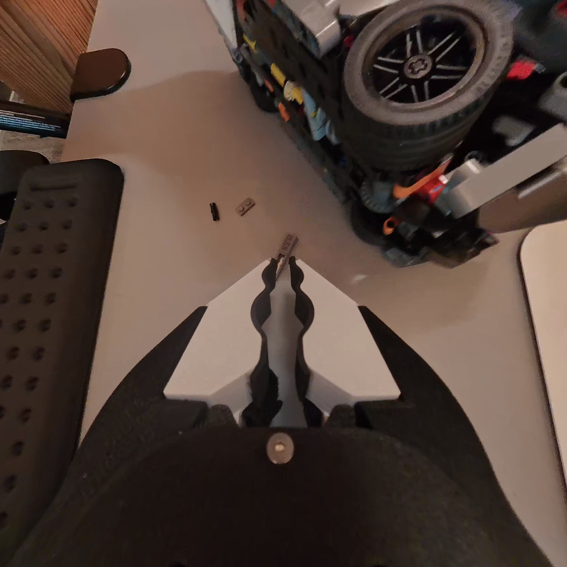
By my estimate, the spot at pixel [183, 143] is 232 millimetres from the camera.
Going straight from the spot at pixel [104, 206] to the spot at pixel [215, 322] covers 206 millimetres.
The picture puts the spot at pixel [503, 151] at a depth of 85 millimetres.
distance from the spot at pixel [183, 143] to the spot at pixel [273, 235] is roughly 136 millimetres
